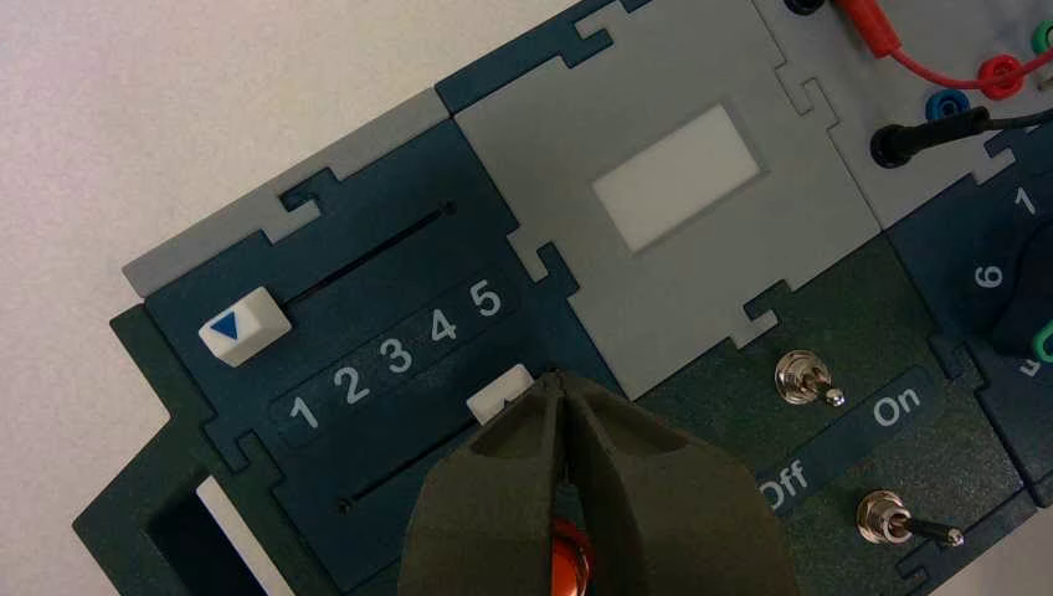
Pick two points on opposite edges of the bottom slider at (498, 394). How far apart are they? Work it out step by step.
Real size: about 1.9 cm
Edges: (472, 414), (528, 372)
Size in the image = sqrt((528 - 472)^2 + (414 - 372)^2) = 70 px
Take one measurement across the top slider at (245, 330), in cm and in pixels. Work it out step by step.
Real size: about 1.4 cm
Edges: (229, 307), (260, 351)
Size in the image = sqrt((260 - 229)^2 + (351 - 307)^2) = 54 px
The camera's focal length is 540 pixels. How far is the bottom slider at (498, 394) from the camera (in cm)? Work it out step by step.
Depth = focal length * real size / size in the image = 540 * 1.9 / 70 = 14.7 cm
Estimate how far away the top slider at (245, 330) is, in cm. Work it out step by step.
Depth = focal length * real size / size in the image = 540 * 1.4 / 54 = 14.0 cm
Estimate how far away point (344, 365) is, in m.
0.15
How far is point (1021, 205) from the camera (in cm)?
17.5
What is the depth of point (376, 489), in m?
0.15
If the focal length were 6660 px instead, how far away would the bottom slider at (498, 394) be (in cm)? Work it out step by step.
Depth = focal length * real size / size in the image = 6660 * 1.9 / 70 = 180.8 cm
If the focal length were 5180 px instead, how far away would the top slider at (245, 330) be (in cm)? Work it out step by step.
Depth = focal length * real size / size in the image = 5180 * 1.4 / 54 = 134.3 cm
